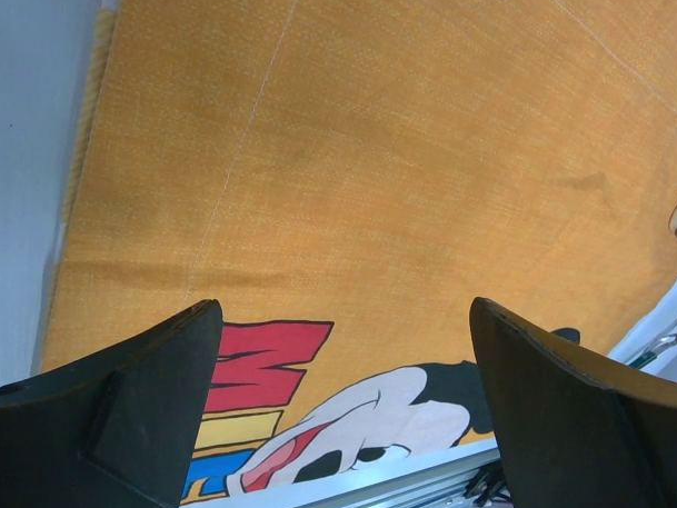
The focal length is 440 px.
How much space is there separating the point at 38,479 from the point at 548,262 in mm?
322

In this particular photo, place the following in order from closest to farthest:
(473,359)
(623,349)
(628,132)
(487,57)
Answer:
(487,57) < (628,132) < (473,359) < (623,349)

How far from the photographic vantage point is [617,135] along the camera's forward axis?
0.852ft

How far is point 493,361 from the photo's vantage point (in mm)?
126

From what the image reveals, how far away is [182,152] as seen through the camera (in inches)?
6.05

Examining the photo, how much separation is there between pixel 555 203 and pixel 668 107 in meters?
0.091

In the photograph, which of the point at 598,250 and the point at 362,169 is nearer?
the point at 362,169

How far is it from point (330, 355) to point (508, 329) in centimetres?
16.7

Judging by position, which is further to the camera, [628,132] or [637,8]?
[628,132]

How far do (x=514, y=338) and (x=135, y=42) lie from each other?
136 mm

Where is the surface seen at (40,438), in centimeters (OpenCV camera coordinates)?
(-4.3, 2.7, 6.3)

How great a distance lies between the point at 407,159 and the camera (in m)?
0.200

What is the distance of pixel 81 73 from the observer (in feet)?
0.418

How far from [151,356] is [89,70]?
89 mm

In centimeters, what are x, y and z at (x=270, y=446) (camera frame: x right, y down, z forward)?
(-4.7, 13.3, 29.9)

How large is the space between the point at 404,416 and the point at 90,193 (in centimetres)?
30.4

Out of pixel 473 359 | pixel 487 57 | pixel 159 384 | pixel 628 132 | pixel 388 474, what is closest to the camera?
pixel 159 384

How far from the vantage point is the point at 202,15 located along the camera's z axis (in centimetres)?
13.1

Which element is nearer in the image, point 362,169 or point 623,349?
point 362,169

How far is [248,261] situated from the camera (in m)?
0.195

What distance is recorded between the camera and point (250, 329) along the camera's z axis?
0.727 ft

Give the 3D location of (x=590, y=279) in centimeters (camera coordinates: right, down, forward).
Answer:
(21.5, 2.2, 36.6)

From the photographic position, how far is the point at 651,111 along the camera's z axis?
0.261 metres
